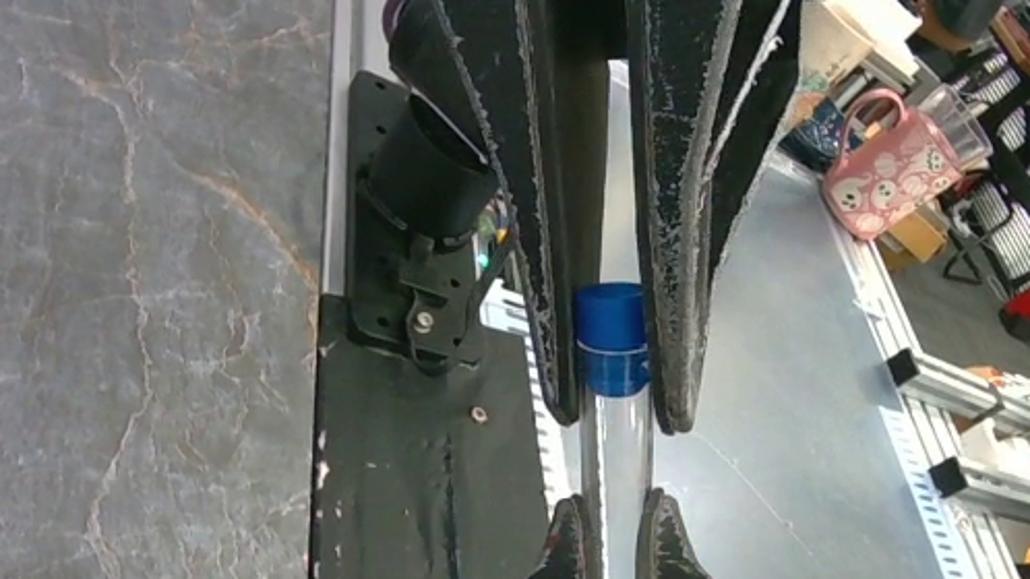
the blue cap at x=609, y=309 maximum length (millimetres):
18
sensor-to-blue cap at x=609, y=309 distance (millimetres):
128
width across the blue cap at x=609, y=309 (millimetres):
11
